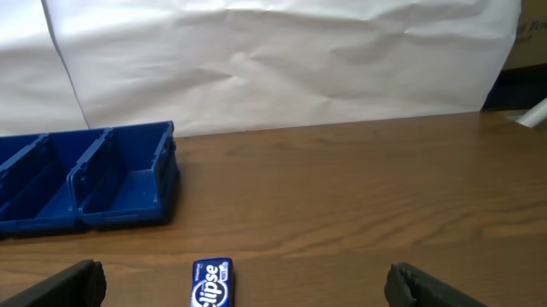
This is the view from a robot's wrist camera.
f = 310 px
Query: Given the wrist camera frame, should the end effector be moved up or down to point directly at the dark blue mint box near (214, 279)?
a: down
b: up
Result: a: down
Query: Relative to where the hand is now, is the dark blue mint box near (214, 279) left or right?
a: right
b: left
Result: b: left
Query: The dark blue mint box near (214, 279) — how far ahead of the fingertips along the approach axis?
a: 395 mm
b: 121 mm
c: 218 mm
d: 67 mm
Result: b: 121 mm
